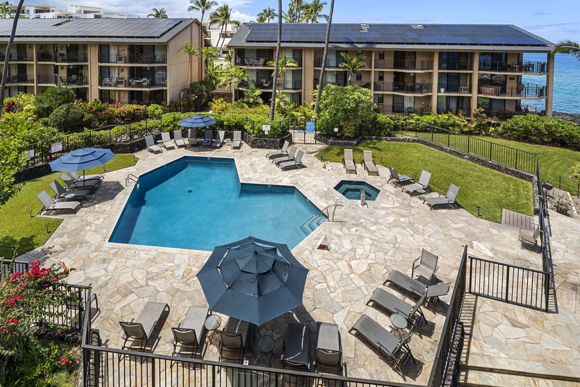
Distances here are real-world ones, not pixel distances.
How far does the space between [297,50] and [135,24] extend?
63.4 feet

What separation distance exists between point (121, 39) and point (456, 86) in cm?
3477

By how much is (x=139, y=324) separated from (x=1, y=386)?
2.67 m

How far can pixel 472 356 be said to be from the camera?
893cm

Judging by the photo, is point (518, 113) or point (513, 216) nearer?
point (513, 216)

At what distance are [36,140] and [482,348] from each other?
25.0 meters

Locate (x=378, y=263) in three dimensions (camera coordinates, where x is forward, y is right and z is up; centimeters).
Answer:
(1296, 310, -244)

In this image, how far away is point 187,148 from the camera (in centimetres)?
2807

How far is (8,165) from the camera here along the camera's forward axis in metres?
12.7

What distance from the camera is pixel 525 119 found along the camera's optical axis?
31.4 m

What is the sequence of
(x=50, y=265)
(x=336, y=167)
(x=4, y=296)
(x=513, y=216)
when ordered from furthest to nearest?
(x=336, y=167) > (x=513, y=216) > (x=50, y=265) > (x=4, y=296)

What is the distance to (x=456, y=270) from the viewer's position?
12517 millimetres

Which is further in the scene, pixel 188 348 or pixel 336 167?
pixel 336 167

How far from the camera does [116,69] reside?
39.3 metres

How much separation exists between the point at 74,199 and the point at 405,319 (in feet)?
53.0

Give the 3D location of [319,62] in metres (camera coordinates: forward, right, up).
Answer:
(40.08, 3.19, 14.33)

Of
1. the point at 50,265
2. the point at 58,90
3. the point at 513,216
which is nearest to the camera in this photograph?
the point at 50,265

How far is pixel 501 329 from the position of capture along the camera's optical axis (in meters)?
9.87

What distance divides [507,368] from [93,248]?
13.6 m

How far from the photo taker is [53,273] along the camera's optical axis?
9.12m

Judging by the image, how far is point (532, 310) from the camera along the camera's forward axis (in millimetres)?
10691

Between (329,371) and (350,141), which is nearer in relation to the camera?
(329,371)

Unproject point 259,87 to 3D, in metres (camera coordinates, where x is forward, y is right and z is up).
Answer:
(40.20, -3.34, 11.57)
